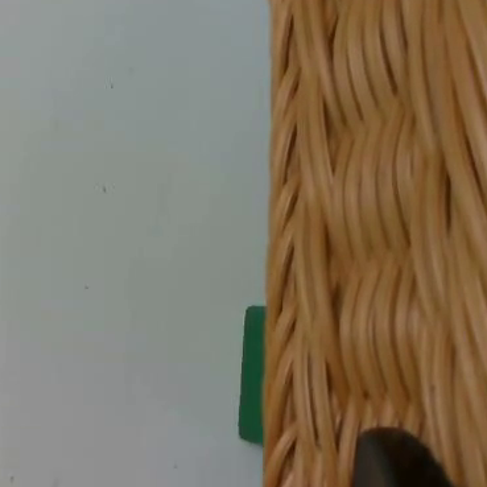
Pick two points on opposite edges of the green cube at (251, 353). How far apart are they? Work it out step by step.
True size ≈ 5.2 cm
Edge pixels: (250, 442), (253, 305)
Size in the image = √((253 − 250)² + (442 − 305)²) = 137 px
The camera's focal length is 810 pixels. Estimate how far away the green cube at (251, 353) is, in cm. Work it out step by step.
Depth = focal length × true size ÷ size in the image = 810 × 5.2 ÷ 137 = 30.7 cm
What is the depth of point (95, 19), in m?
0.298
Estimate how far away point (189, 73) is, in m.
0.317
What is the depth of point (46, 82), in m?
0.285
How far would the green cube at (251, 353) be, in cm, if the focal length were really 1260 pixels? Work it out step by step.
Depth = focal length × true size ÷ size in the image = 1260 × 5.2 ÷ 137 = 47.8 cm
